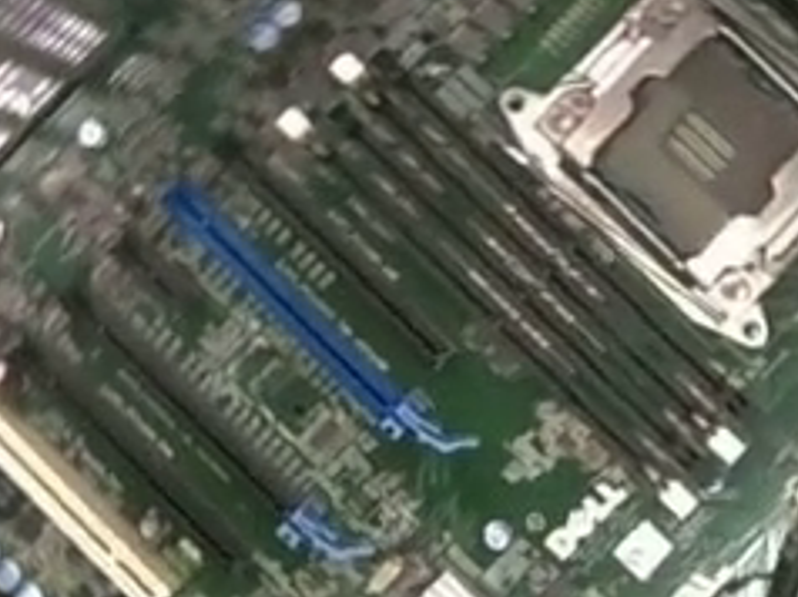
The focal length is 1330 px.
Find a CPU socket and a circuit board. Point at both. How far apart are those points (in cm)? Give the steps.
CPU socket: at (699, 139), depth ≈ 38.6 cm
Circuit board: at (350, 363), depth ≈ 37.3 cm
Difference across the image ≈ 11.9 cm
Depth difference = 38.6 − 37.3 = 1.3 cm
Total distance = √(difference across the image² + depth difference²) = √(11.9² + 1.3²) = 12.0 cm
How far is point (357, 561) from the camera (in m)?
0.377
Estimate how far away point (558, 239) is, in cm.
38.1
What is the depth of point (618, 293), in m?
0.378
